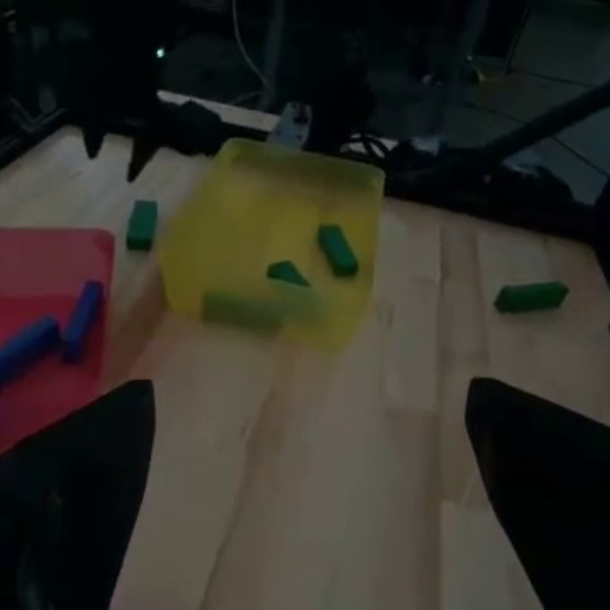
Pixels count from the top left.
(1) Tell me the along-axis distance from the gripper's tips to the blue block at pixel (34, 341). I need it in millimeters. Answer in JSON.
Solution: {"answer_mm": 291}
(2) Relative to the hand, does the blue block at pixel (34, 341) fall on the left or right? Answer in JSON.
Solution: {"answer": "left"}
